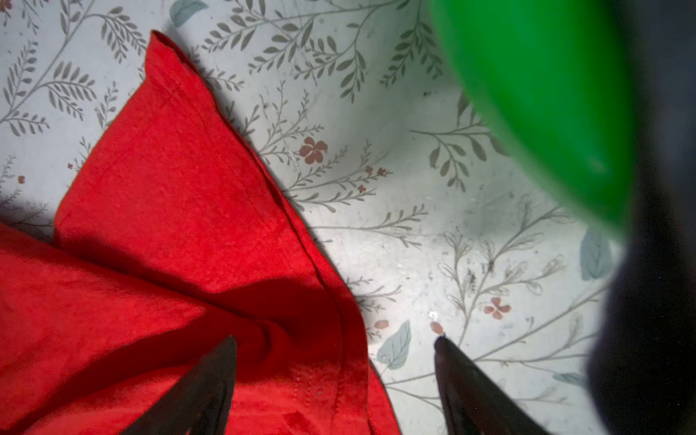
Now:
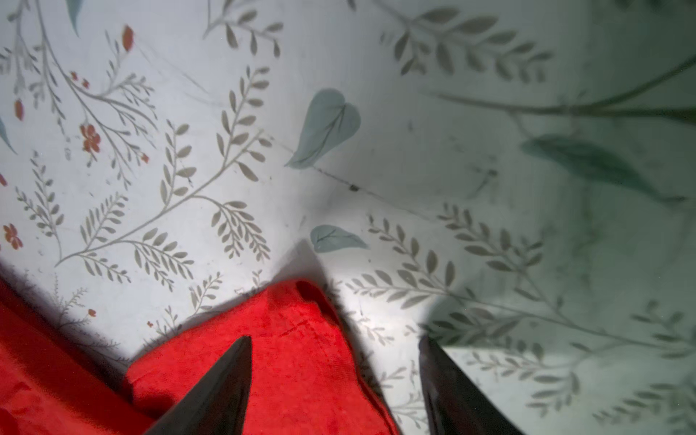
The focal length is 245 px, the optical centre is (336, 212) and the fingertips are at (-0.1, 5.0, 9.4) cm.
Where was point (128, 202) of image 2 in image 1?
[38, 46]
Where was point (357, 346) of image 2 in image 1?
[221, 102]
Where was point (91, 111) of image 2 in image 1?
out of view
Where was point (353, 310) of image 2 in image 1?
[212, 68]
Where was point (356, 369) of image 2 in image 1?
[227, 125]
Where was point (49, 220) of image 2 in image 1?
out of view
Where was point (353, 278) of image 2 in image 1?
[205, 38]
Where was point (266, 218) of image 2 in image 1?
[137, 11]
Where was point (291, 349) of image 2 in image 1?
[175, 123]
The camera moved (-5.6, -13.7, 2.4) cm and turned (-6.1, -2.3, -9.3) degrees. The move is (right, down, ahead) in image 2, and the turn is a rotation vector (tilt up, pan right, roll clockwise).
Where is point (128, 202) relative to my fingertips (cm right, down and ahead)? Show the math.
Match in image 1: (38, 46)
Lens distortion: small
With the camera's turn undone = (38, 46) rotated by (6.1, 2.3, 9.3) degrees = (69, -35)
Parallax in y = -35 − 202 = -237 px
Pixels from centre = -35 − 212 = -247 px
Depth = (focal length × move down − pixels from centre × move ahead) / parallax = (245 × (-13.7) − (-247) × 2.4) / (-237) = (-3356.5 − (-592.8)) / (-237) = -2763.7 / (-237) = 11.7 cm
Right of the camera = (x − centre x) × depth / focal length = (128 − 336) × 11.7 / 245 = -9.9 cm
Down from the camera = (y − centre y) × depth / focal length = (202 − 212) × 11.7 / 245 = -0.5 cm
Offset = (right, down, depth) − fingertips = (-9.9, -0.5, 11.7) − (-0.1, 5.0, 9.4) = (-9.8, -5.5, 2.3) cm
Between the fingers? no
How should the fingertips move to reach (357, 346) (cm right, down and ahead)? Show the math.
Match in image 1: (221, 102)
Lens distortion: small
With the camera's turn undone = (221, 102) rotated by (6.1, 2.3, 9.3) degrees = (248, 54)
Parallax in y = 54 − 346 = -292 px
Pixels from centre = 54 − 212 = -158 px
Depth = (focal length × move down − pixels from centre × move ahead) / parallax = (245 × (-13.7) − (-158) × 2.4) / (-292) = (-3356.5 − (-379.2)) / (-292) = -2977.3 / (-292) = 10.2 cm
Right of the camera ≈ 0.9 cm
Down from the camera ≈ 5.3 cm
Offset = (right, down, depth) − fingertips = (0.9, 5.3, 10.2) − (-0.1, 5.0, 9.4) = (1.0, 0.3, 0.8) cm
Between the fingers? maybe
